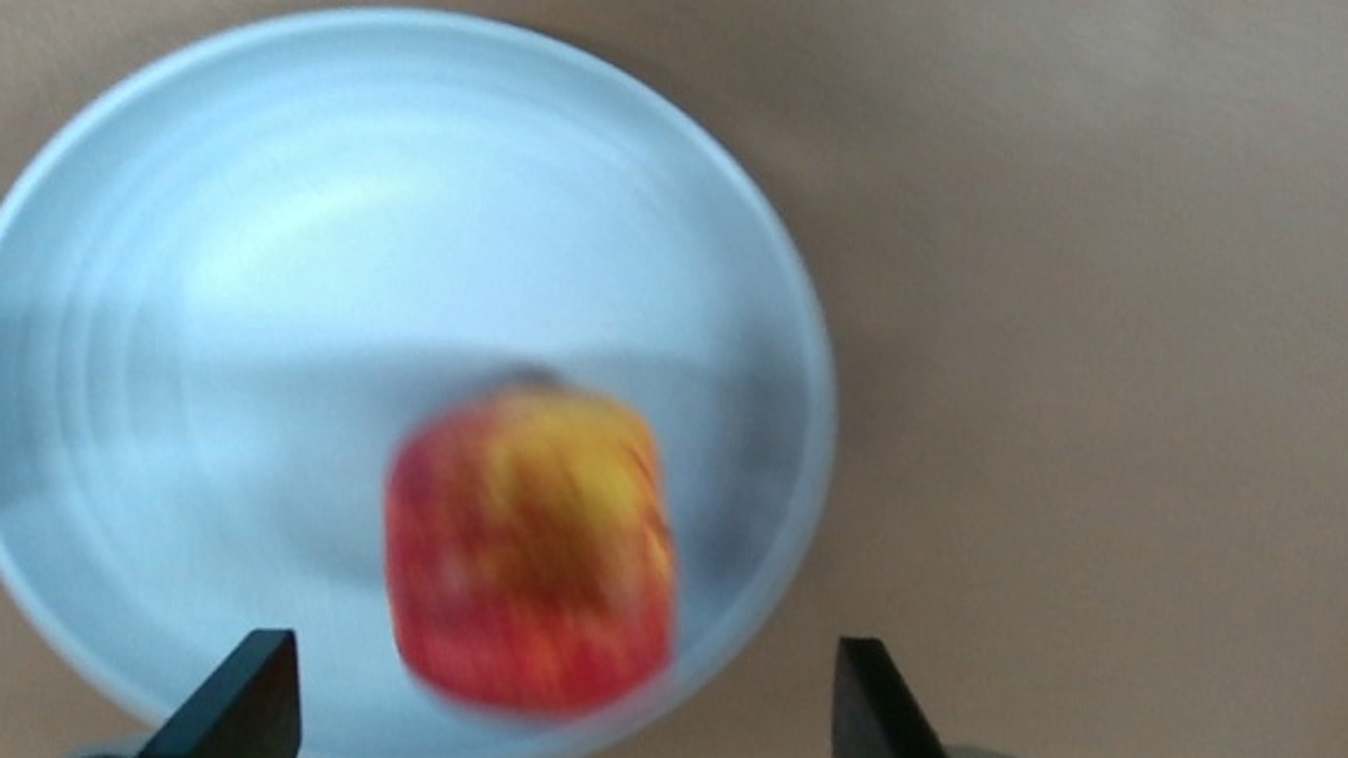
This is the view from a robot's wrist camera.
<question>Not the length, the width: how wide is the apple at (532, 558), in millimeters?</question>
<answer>73 mm</answer>
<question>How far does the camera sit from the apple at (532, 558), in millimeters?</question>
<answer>221 mm</answer>
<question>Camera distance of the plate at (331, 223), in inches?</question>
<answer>8.5 in</answer>
